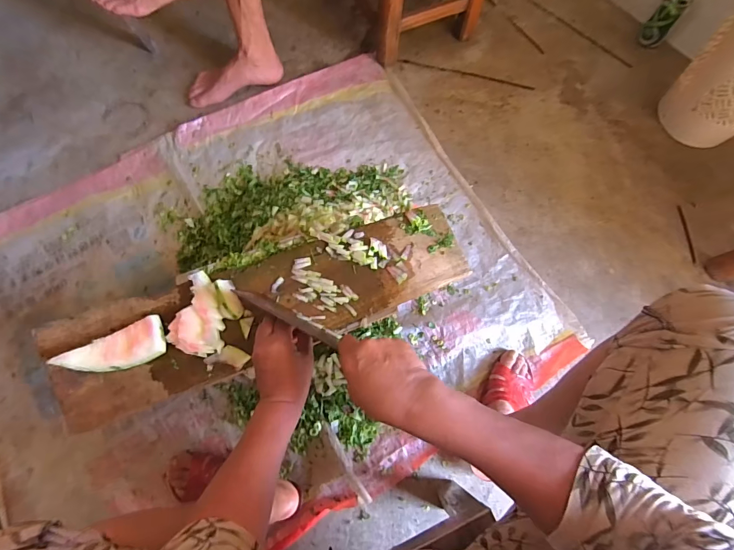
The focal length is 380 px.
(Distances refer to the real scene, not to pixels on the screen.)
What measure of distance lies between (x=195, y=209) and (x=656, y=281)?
1.033 m

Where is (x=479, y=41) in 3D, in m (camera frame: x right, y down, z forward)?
(0.306, -0.632, 1.039)

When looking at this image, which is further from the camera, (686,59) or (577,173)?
(686,59)

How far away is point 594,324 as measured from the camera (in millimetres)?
800

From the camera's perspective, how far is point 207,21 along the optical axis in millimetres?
1052

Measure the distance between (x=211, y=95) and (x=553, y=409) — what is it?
0.974m

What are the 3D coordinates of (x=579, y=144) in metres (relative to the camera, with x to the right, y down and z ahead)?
(0.521, -0.319, 0.930)

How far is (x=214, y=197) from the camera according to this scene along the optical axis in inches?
33.51

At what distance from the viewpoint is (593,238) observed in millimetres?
856

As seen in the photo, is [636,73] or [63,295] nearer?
[63,295]

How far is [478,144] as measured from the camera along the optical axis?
0.923m

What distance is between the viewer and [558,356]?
0.760 meters

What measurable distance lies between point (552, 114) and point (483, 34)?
0.977ft

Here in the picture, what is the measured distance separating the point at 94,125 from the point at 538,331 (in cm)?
112.4

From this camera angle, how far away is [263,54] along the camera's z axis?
2.944ft

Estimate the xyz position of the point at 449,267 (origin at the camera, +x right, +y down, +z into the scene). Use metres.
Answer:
(0.131, -0.011, 0.595)

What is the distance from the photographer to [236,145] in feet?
2.972

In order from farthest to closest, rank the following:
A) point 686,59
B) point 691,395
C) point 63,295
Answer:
point 686,59 → point 63,295 → point 691,395

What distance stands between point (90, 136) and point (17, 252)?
1.025 feet

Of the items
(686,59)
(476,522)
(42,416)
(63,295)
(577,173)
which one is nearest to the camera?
(476,522)

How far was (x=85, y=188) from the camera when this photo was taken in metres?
0.853

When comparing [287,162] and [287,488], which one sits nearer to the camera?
[287,488]

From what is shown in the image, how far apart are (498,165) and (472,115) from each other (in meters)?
0.148
